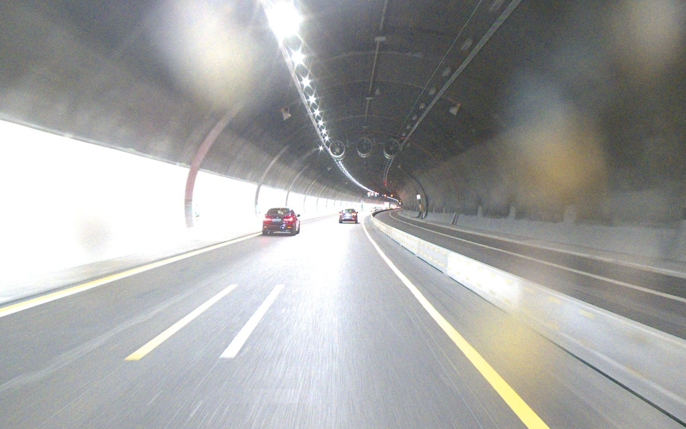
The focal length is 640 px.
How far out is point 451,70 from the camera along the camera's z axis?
1138 inches

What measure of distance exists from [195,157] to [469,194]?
29.7 metres

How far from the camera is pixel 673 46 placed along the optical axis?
52.3ft

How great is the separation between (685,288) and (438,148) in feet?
132

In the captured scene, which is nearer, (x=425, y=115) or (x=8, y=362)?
(x=8, y=362)

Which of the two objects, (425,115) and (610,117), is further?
(425,115)

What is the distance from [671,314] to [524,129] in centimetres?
2174

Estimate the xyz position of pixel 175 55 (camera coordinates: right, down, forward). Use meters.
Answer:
(-4.73, -4.26, 18.05)

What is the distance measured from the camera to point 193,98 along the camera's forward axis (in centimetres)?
2216

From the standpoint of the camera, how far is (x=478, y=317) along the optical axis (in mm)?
9098

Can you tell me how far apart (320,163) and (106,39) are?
200 ft

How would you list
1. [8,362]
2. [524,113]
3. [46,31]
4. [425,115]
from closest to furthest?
1. [8,362]
2. [46,31]
3. [524,113]
4. [425,115]

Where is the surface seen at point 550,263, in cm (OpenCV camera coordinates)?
(610, 137, 1876)

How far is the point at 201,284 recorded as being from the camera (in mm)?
12624

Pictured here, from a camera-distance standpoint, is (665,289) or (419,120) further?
(419,120)

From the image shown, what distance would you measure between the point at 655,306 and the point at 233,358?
24.1 feet

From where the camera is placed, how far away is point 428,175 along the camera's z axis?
7083 centimetres

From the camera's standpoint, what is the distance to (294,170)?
62089 mm

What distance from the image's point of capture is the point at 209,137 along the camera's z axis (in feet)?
90.4

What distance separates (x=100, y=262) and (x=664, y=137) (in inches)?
653

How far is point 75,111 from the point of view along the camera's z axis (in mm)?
15099

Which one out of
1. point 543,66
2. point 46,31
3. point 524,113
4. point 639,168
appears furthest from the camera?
point 524,113

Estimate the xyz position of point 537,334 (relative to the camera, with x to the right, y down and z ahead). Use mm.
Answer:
(2390, 1404, 7860)
